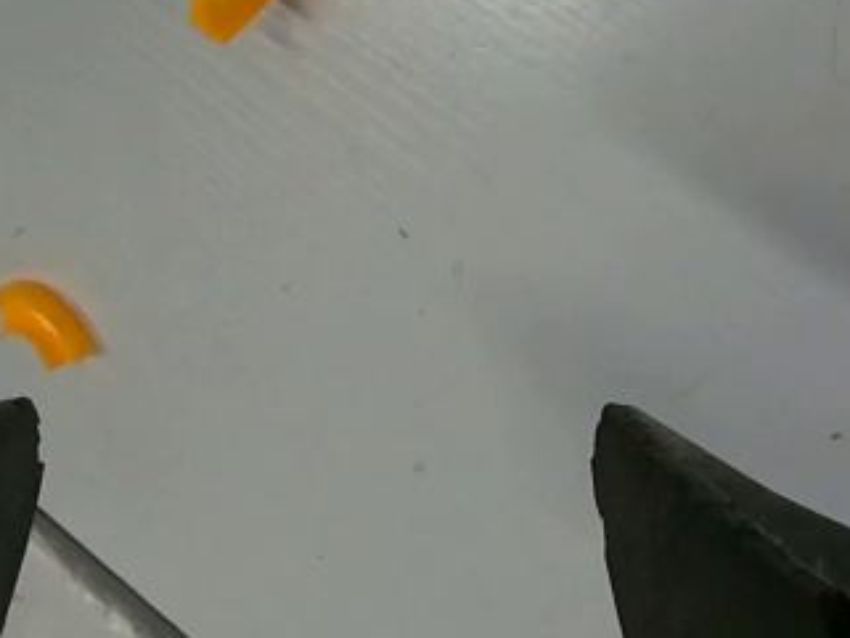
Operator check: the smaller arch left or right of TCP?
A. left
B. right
A. left
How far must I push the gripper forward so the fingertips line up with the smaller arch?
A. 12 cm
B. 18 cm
A. 12 cm
